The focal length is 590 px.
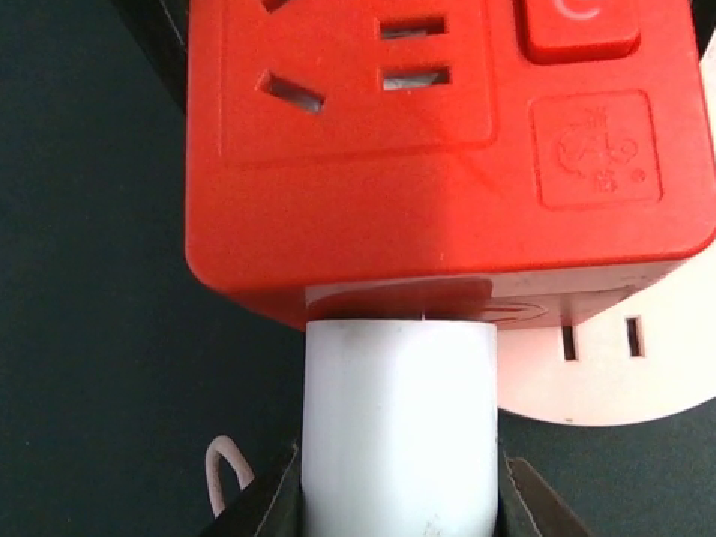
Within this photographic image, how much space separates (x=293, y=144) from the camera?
2.58 inches

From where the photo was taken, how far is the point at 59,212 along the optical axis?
0.179m

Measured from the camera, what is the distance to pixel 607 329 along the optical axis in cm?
11.6

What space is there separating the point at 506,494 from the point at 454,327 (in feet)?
0.088

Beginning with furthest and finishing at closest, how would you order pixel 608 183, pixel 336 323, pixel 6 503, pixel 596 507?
pixel 6 503 > pixel 596 507 > pixel 336 323 > pixel 608 183

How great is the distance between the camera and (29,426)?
16.9cm

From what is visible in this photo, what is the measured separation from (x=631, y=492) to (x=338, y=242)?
0.367ft

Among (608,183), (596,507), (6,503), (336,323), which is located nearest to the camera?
(608,183)

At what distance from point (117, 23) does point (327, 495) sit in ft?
0.552

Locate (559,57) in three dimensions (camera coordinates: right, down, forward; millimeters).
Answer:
(21, -22, 62)

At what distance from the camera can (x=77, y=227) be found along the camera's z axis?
17.7 centimetres

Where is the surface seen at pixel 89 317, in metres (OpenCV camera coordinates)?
(-0.076, 0.014, 0.171)

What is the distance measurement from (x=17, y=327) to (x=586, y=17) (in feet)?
0.567

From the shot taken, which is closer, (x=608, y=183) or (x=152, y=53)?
(x=608, y=183)

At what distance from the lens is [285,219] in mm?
64

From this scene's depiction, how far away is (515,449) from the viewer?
0.140 meters

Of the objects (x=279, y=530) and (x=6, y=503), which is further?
(x=6, y=503)

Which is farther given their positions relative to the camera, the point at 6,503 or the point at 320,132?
the point at 6,503

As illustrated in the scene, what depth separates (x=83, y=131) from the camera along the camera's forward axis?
0.600ft

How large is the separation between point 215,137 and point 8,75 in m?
0.162

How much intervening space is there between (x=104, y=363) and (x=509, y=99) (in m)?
0.143

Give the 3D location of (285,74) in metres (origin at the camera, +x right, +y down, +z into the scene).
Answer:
(-0.008, -0.022, 0.068)

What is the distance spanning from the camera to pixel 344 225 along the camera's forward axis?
6.3 centimetres
